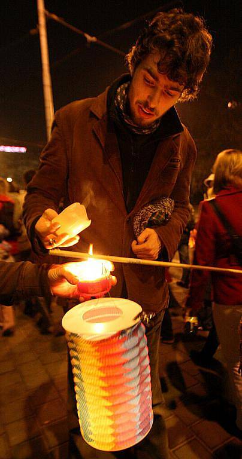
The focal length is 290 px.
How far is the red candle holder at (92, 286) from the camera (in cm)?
109.5
